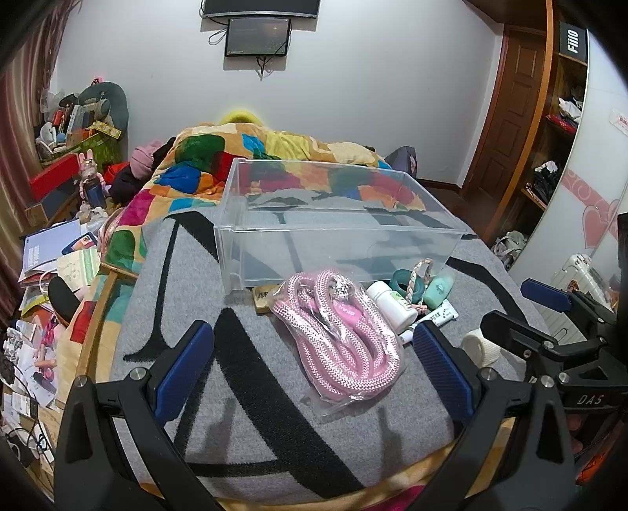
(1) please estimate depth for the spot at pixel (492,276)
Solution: about 28.8 cm
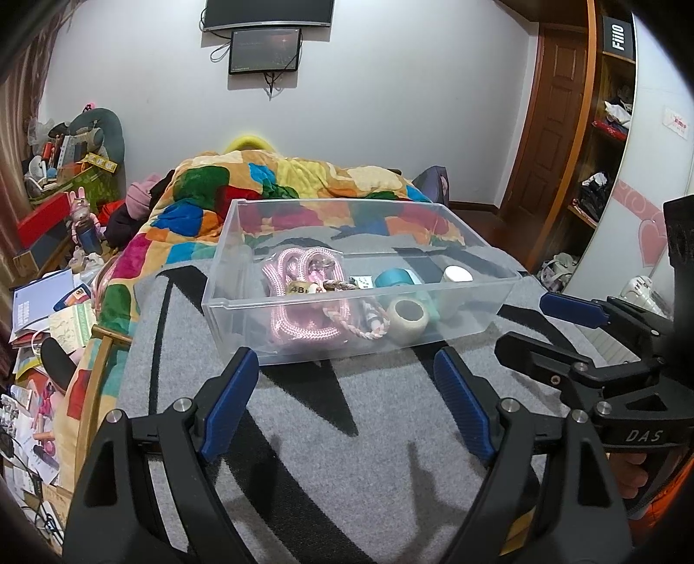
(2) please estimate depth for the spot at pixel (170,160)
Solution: about 128.8 cm
